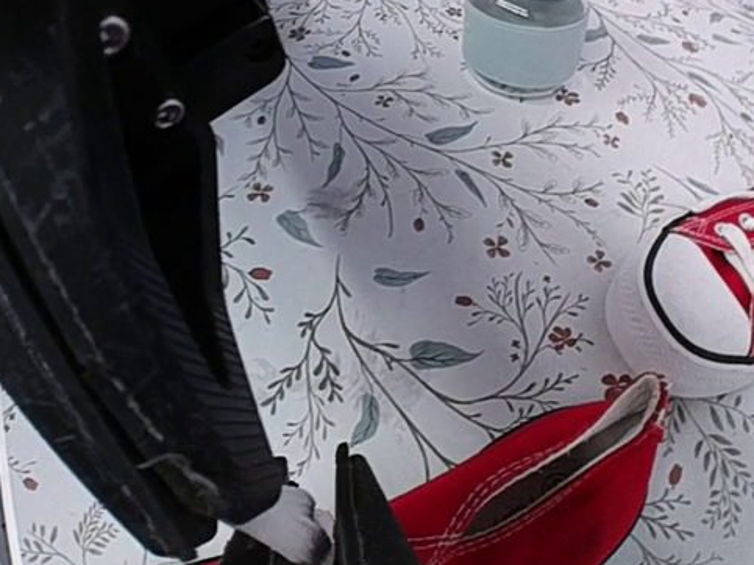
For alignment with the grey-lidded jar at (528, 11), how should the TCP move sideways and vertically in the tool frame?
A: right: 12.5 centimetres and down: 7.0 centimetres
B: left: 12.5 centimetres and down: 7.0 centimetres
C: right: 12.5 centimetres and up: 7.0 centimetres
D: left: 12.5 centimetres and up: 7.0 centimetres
C
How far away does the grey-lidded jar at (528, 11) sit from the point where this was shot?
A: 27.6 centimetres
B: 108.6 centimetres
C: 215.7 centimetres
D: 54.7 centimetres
A
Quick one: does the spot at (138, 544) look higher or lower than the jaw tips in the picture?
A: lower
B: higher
A
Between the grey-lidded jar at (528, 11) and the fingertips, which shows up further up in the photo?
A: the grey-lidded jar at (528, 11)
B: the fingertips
A
